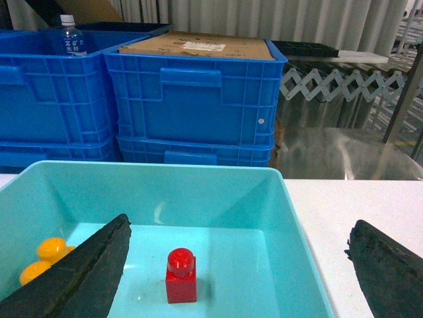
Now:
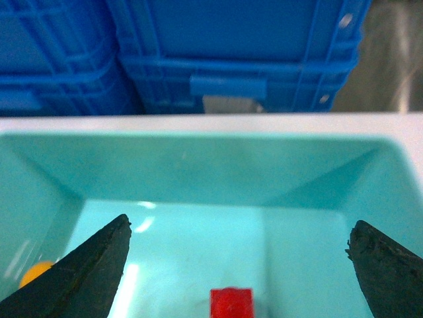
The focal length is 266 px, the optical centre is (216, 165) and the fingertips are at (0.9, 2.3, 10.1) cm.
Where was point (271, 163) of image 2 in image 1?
[211, 188]
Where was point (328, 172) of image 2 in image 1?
[246, 194]
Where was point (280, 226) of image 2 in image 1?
[220, 237]
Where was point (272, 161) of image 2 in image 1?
[212, 186]
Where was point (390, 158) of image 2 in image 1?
[277, 182]
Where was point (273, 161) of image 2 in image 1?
[213, 186]
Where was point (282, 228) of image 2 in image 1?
[221, 239]
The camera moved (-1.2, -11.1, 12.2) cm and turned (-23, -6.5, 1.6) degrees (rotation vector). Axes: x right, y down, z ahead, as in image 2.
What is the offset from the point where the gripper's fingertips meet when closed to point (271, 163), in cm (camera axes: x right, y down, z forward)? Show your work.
In image 1: (211, 188)
Lens distortion: small
Without the rotation = (211, 188) rotated by (23, 6.5, -1.6) degrees = (241, 78)
Parallax in y = 78 − 163 = -85 px
Pixels from centre = 78 − 165 = -87 px
Depth = (focal length × move down − pixels from centre × move ahead) / parallax = (266 × (-11.1) − (-87) × 12.2) / (-85) = (-2952.6 − (-1061.4)) / (-85) = -1891.2 / (-85) = 22.2 cm
Right of the camera = (x − centre x) × depth / focal length = (271 − 216) × 22.2 / 266 = 4.6 cm
Down from the camera = (y − centre y) × depth / focal length = (163 − 165) × 22.2 / 266 = -0.2 cm
Offset = (right, down, depth) − fingertips = (4.6, -0.2, 22.2) − (0.9, 2.3, 10.1) = (3.7, -2.5, 12.1) cm
If I closed now, would that point be between the fingertips? no
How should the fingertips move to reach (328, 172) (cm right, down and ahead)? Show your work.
In image 1: (246, 194)
Lens distortion: small
Without the rotation = (246, 194) rotated by (23, 6.5, -1.6) degrees = (279, 83)
Parallax in y = 83 − 172 = -89 px
Pixels from centre = 83 − 165 = -82 px
Depth = (focal length × move down − pixels from centre × move ahead) / parallax = (266 × (-11.1) − (-82) × 12.2) / (-89) = (-2952.6 − (-1000.4)) / (-89) = -1952.2 / (-89) = 21.9 cm
Right of the camera = (x − centre x) × depth / focal length = (328 − 216) × 21.9 / 266 = 9.2 cm
Down from the camera = (y − centre y) × depth / focal length = (172 − 165) × 21.9 / 266 = 0.6 cm
Offset = (right, down, depth) − fingertips = (9.2, 0.6, 21.9) − (0.9, 2.3, 10.1) = (8.3, -1.7, 11.8) cm
If I closed now, would that point be between the fingertips? no
